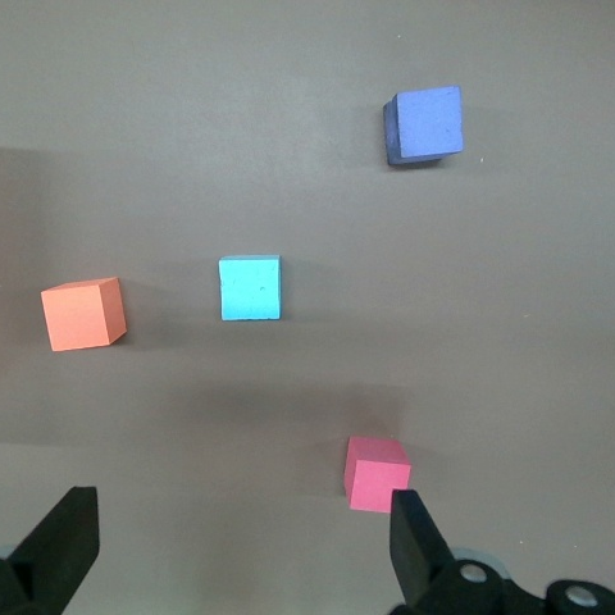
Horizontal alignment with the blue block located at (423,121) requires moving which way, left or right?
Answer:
Right.
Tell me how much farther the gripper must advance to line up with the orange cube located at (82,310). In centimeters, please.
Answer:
About 33.2 cm.
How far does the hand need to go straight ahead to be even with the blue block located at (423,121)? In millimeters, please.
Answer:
About 316 mm.
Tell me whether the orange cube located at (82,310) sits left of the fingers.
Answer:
Yes.
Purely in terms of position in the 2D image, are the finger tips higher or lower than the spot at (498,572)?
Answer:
Higher.
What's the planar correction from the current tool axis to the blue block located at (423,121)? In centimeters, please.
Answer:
Right by 14.5 cm / up by 21.4 cm.
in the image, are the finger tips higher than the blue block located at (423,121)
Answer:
No.
